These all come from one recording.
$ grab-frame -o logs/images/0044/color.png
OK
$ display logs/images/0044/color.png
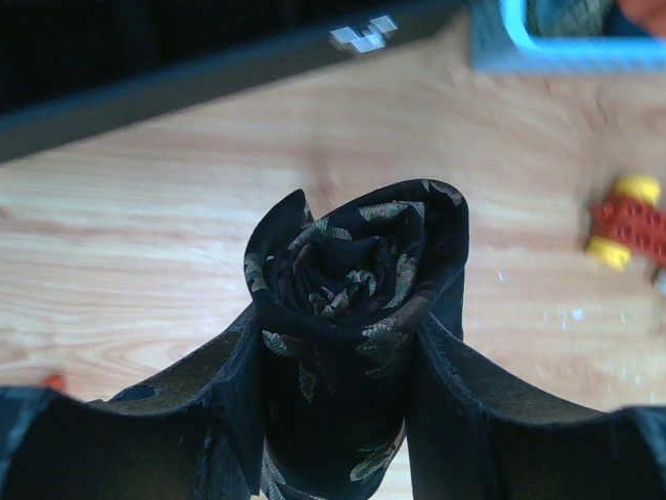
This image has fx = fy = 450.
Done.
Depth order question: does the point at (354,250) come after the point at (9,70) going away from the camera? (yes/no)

no

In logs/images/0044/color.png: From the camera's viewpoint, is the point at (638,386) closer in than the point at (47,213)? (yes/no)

no

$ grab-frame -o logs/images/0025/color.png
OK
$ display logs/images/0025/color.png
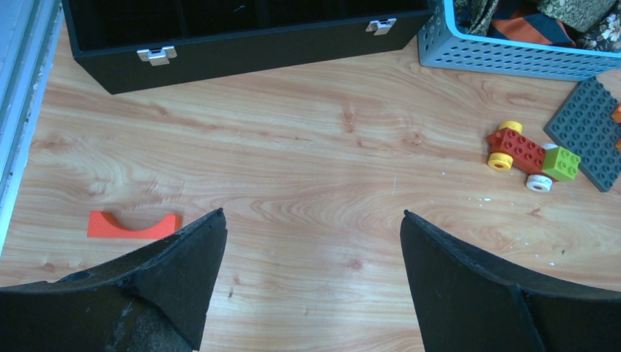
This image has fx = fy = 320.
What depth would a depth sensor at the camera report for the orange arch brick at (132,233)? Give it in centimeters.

29.4 cm

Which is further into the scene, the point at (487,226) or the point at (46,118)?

the point at (487,226)

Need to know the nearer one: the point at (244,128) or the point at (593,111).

the point at (244,128)

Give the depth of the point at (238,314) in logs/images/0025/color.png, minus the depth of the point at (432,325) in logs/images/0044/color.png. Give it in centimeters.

21.9 cm

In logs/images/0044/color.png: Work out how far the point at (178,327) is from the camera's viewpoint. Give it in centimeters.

31.1 cm

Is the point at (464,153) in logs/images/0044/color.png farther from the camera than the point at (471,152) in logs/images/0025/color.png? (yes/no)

no

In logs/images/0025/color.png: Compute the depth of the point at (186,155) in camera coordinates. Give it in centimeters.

33.9 cm

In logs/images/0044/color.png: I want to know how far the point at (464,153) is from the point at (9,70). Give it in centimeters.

28.2 cm

